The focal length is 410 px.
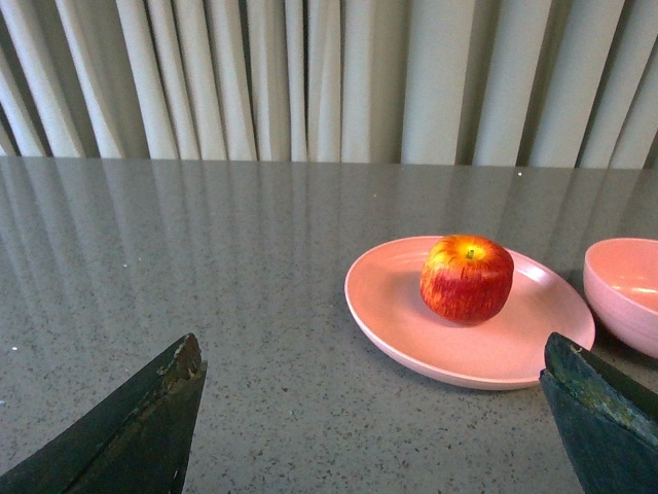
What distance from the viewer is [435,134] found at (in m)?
0.70

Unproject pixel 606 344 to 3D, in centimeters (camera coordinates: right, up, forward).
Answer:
(22.3, -7.3, 32.7)

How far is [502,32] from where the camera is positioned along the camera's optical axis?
0.62 meters

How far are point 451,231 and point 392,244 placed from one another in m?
0.13

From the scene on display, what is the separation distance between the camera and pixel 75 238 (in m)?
0.47

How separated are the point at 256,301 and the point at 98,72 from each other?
552 mm

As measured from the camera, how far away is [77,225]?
1.649 feet

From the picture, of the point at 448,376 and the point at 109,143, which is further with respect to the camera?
the point at 109,143

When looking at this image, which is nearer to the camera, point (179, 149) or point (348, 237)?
point (348, 237)

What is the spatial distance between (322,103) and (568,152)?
1.425ft

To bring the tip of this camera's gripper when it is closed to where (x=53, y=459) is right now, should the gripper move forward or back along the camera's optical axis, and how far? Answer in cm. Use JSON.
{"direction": "back", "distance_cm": 4.0}

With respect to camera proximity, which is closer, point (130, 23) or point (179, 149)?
point (130, 23)

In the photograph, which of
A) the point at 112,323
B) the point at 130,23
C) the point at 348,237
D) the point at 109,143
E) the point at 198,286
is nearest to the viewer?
the point at 112,323

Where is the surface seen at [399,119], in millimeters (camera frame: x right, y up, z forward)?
(127, 237, 732)

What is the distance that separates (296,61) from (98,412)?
659mm

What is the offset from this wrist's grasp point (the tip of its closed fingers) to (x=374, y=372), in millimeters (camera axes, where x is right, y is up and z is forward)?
(25, -65, 195)

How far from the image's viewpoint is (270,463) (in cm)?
23.4

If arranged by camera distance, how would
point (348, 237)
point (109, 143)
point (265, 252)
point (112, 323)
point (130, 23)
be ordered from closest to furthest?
point (112, 323) → point (265, 252) → point (348, 237) → point (130, 23) → point (109, 143)

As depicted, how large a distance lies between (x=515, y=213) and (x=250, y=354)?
16.58 inches

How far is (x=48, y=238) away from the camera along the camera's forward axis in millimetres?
474

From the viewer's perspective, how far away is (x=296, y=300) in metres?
0.37

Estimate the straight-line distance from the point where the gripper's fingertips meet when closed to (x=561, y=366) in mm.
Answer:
45

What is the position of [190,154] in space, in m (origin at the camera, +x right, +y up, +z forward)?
(-0.249, 0.177, 0.739)

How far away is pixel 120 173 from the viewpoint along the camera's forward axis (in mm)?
676

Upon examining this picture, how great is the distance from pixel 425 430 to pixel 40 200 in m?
0.59

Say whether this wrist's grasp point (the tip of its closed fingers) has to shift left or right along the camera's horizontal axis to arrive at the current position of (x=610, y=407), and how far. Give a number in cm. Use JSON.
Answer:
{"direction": "right", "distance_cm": 4.4}

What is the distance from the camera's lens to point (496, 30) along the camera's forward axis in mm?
632
